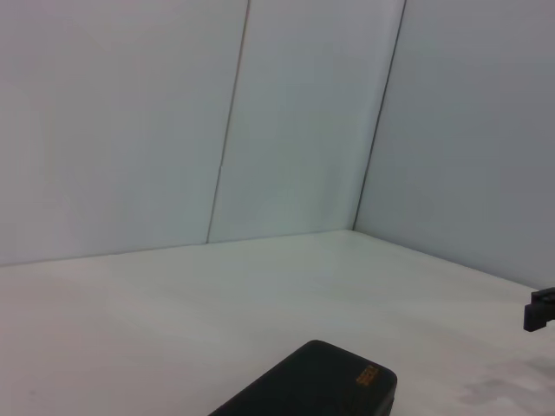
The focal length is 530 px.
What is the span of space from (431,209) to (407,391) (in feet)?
1.820

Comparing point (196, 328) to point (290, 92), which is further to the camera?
point (290, 92)

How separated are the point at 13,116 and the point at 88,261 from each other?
164 mm

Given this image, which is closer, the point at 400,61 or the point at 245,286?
the point at 245,286

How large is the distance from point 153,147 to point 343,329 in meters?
0.280

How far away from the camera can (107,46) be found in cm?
50.5

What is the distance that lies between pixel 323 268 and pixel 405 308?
133 millimetres

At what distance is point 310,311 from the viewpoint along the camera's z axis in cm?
53.1

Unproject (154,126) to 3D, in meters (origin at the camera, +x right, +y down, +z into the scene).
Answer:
(-0.127, -0.091, 0.573)

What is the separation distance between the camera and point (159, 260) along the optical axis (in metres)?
0.595

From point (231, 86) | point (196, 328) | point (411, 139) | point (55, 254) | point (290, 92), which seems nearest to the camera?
point (196, 328)

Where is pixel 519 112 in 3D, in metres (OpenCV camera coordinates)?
(0.382, -0.153, 0.826)

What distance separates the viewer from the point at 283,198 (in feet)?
2.617

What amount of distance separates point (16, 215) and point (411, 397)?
1.217ft

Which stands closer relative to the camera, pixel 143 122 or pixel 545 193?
pixel 143 122

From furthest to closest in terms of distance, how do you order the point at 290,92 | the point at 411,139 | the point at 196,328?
the point at 411,139 > the point at 290,92 > the point at 196,328

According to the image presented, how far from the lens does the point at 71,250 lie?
0.537m

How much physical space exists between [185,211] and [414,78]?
1.649 feet

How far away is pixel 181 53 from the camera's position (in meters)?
0.575

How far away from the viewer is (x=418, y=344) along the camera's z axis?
502mm

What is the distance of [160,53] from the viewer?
21.84 inches

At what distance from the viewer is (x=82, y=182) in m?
0.524

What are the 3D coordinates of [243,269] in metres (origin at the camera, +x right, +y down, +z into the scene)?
(-0.034, 0.070, 0.626)
